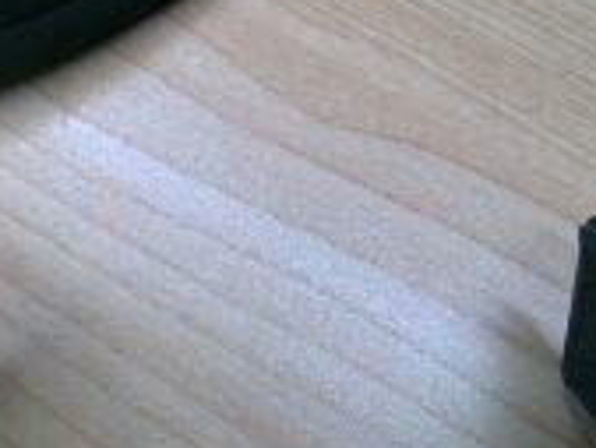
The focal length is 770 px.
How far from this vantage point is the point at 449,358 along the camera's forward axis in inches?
4.31

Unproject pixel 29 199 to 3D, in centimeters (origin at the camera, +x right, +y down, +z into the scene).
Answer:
(-4.1, -0.4, 11.3)

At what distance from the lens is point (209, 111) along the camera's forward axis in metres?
0.124

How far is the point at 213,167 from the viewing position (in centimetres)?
11.9

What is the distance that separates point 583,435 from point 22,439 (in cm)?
7.4

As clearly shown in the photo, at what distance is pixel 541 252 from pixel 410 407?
3.2 cm

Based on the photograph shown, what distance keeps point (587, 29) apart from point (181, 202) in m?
0.079

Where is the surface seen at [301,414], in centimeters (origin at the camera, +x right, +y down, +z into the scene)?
(0.0, 2.5, 10.3)

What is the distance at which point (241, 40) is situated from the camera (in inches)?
5.17

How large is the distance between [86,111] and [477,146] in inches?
2.49

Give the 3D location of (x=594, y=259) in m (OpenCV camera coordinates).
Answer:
(0.032, 0.004, 0.089)

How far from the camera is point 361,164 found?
12.3 centimetres

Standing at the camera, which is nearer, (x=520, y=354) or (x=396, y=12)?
(x=520, y=354)

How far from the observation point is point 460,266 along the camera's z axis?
0.381 feet

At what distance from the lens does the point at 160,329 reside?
0.106 metres

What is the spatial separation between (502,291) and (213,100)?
53 millimetres

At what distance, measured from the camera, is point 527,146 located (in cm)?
12.7

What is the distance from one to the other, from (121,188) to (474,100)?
6.0 cm

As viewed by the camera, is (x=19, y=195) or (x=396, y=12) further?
(x=396, y=12)

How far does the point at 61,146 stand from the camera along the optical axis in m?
0.118

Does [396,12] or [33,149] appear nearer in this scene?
[33,149]
